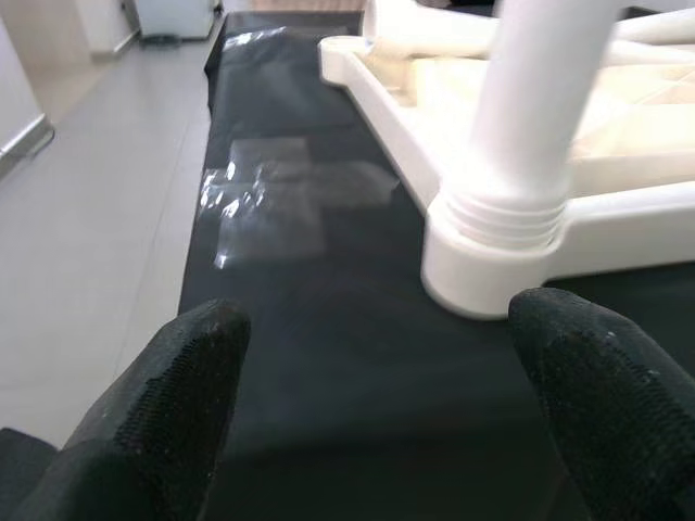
Prompt: Let me check the distance from the surface at column 584, row 329 to the socket seen at column 495, row 254.
Response: Close to 11.6 cm.

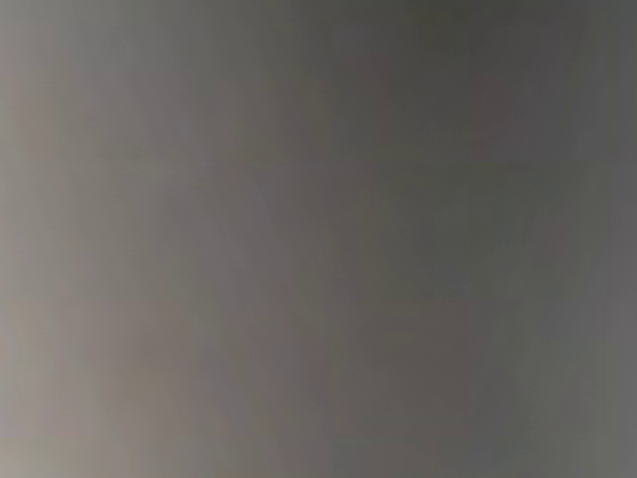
Prompt: Let me check the distance from the pale leg seen at column 239, row 246 to the surface at column 418, row 59.
Response: Close to 1.4 cm.

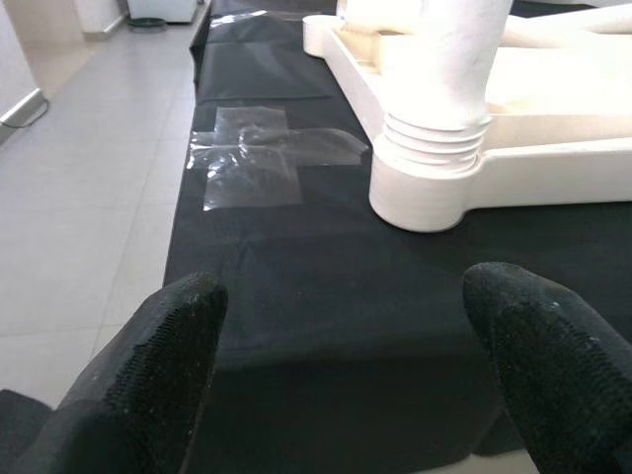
Prompt: Let me check the distance from the corner socket seen at column 425, row 193 to the surface at column 237, row 45.
Response: Close to 41.5 cm.

